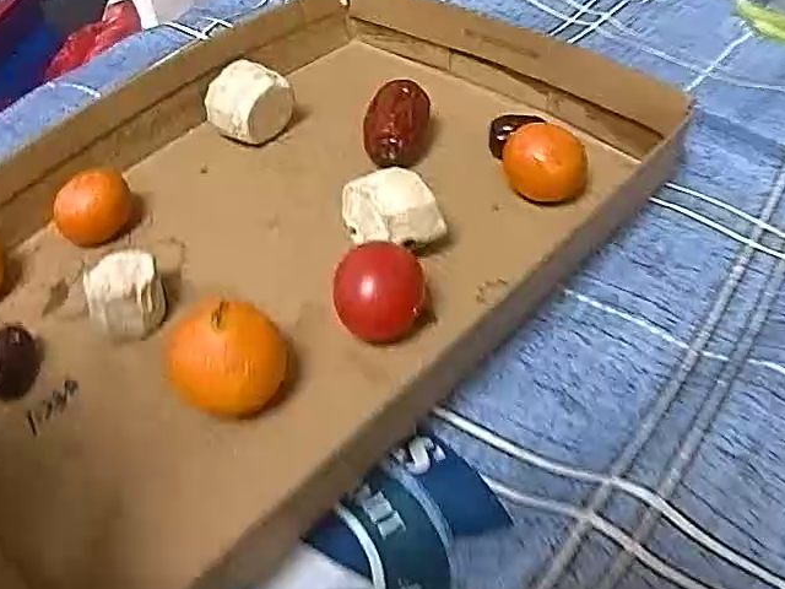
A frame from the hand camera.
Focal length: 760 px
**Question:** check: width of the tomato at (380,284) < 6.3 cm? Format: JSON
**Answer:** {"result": true}

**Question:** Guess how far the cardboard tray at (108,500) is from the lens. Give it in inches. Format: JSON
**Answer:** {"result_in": 8.0}

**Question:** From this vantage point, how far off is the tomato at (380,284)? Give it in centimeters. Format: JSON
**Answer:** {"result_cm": 22.9}

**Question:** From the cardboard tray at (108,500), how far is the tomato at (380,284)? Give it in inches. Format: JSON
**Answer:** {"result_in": 4.2}

